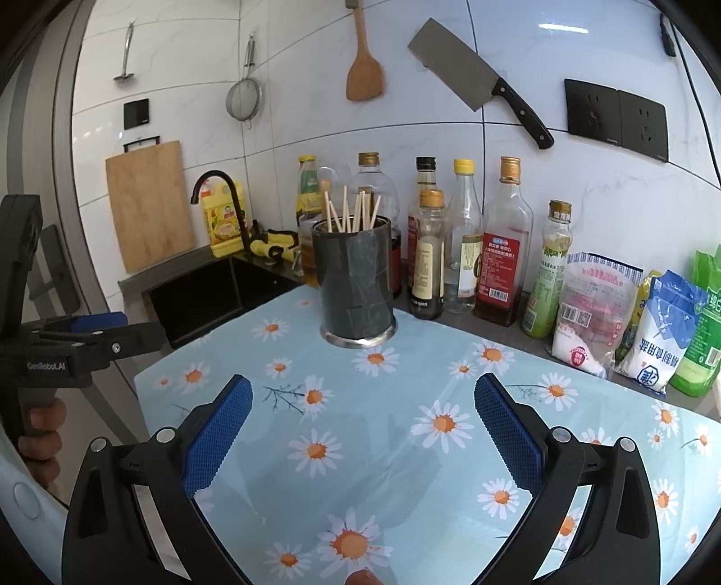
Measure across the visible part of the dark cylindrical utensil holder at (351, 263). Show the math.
Real size ≈ 9.7 cm
Edges: (319, 285), (391, 280)
Apparent size = sqrt((391 - 319)^2 + (285 - 280)^2) = 72 px
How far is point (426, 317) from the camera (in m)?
0.433
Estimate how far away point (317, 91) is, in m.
0.510
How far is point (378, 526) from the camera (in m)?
0.170
